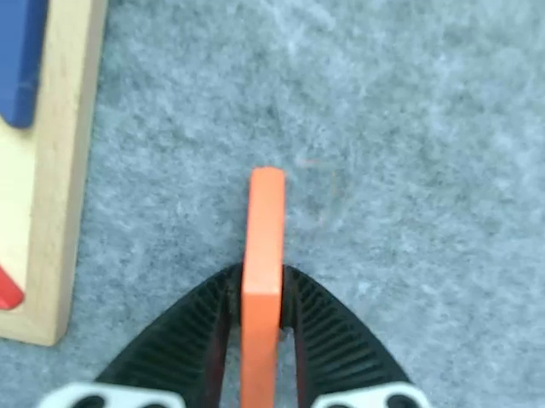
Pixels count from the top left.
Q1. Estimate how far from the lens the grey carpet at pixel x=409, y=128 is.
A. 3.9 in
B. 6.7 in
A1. A

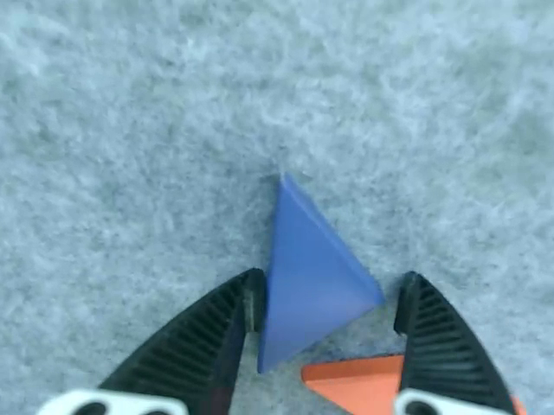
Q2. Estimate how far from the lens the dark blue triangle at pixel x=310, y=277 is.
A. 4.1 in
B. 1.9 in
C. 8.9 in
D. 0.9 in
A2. A

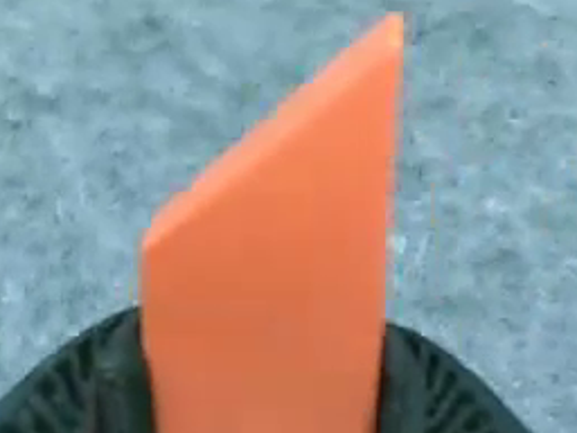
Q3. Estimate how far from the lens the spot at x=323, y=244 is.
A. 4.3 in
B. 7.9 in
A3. A

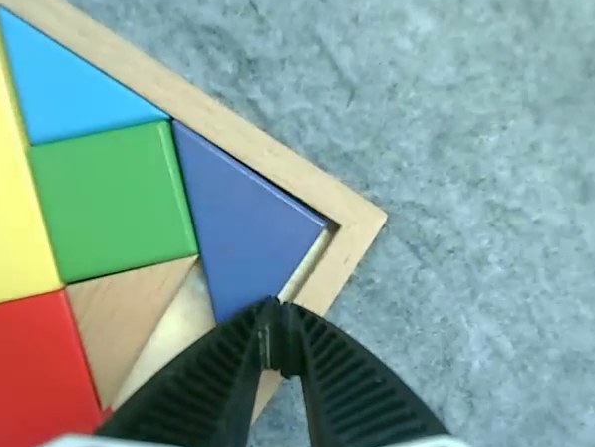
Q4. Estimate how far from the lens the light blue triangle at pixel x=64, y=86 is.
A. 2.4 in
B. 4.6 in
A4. B

